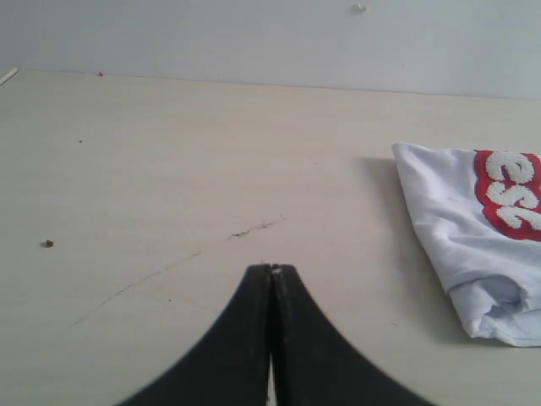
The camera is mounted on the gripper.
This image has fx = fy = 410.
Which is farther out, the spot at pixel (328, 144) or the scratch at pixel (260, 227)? The spot at pixel (328, 144) is the farther one.
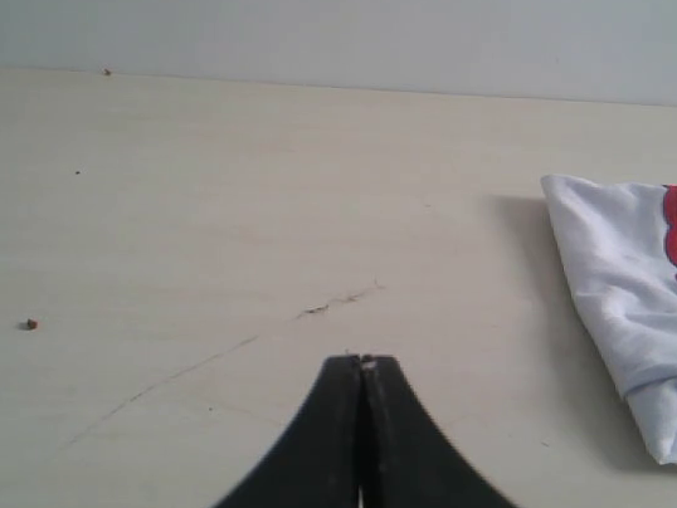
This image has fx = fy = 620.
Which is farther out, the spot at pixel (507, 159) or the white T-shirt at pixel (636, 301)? The spot at pixel (507, 159) is the farther one.
